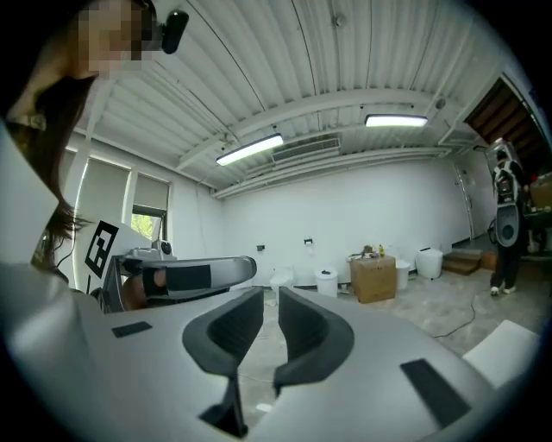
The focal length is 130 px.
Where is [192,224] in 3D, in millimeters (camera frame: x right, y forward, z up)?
(-1752, 2568, -20)

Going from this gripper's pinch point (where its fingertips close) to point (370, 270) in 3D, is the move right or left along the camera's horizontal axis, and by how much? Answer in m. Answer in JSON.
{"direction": "right", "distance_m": 1.419}

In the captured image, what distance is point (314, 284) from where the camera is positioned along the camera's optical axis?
8.287 ft

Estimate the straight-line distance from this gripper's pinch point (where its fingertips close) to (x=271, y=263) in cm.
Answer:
292.3

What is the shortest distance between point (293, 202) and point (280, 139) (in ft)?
4.791

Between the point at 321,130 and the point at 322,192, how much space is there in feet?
4.132

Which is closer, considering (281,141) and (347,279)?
(281,141)

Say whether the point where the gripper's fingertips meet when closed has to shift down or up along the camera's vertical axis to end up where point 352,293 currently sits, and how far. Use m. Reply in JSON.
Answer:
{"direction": "down", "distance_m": 1.200}

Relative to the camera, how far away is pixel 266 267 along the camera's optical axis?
115.18 inches

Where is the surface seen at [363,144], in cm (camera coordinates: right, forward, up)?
(193.6, 219.5, 168.1)

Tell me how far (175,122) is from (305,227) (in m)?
2.957

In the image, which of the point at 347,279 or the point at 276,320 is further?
the point at 347,279

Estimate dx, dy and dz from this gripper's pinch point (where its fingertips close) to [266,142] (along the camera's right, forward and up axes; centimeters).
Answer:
(-9.5, 159.4, 123.0)

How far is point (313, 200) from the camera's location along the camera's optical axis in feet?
8.985

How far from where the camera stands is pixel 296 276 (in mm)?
2675

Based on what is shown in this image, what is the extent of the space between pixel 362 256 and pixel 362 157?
1870 mm

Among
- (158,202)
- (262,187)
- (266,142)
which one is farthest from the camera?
(262,187)

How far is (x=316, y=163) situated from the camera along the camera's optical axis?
2.304 m

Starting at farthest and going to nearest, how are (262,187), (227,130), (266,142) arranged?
(262,187), (266,142), (227,130)

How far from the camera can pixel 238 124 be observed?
1595 millimetres

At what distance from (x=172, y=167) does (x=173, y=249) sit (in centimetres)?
154.7

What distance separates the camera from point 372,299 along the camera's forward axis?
4.877 feet

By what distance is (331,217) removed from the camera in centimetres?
256.8

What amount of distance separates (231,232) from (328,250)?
94.48 inches

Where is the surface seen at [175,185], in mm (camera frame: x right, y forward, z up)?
(-2015, 2254, 784)

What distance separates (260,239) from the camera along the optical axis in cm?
304.3
